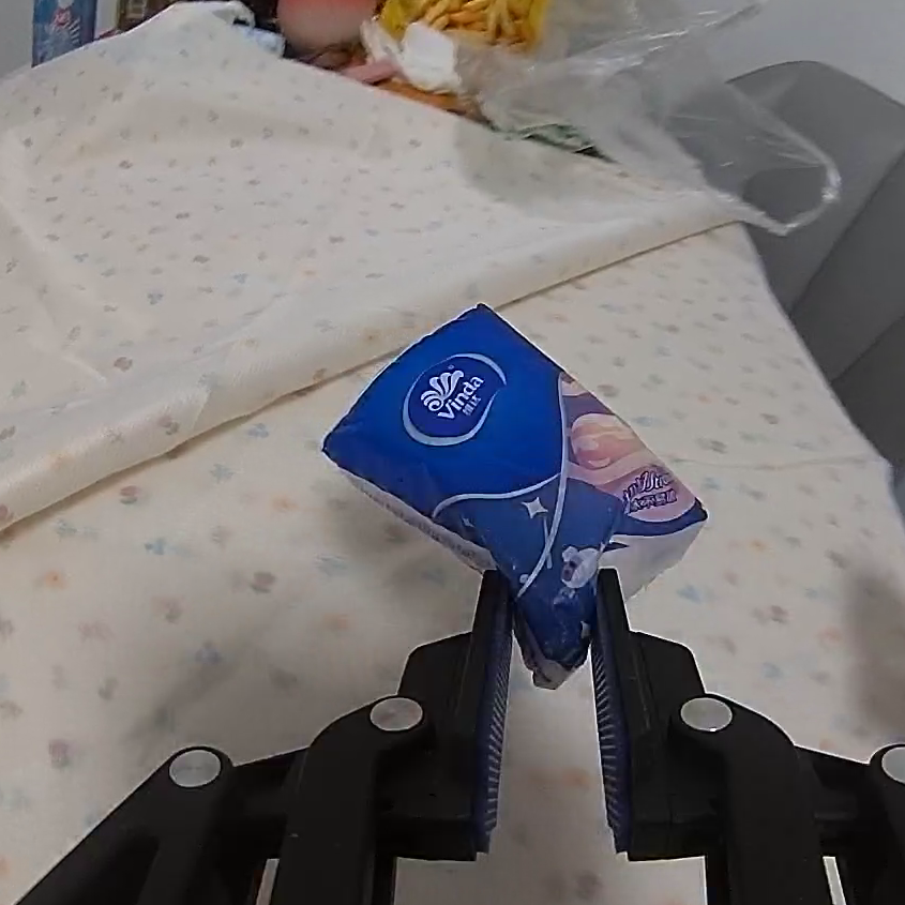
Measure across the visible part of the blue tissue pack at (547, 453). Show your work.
True size ≈ 4.4 cm
Opposite edges: (449, 549), (601, 401)
Size in pixels = √((601 − 449)² + (549 − 401)²) = 212 px
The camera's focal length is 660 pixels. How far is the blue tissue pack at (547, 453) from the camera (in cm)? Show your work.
Depth = focal length × true size ÷ size in pixels = 660 × 4.4 ÷ 212 = 13.7 cm
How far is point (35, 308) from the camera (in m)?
0.215
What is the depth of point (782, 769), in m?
0.066
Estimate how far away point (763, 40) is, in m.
0.837
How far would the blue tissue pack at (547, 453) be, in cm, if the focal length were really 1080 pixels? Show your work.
Depth = focal length × true size ÷ size in pixels = 1080 × 4.4 ÷ 212 = 22.4 cm
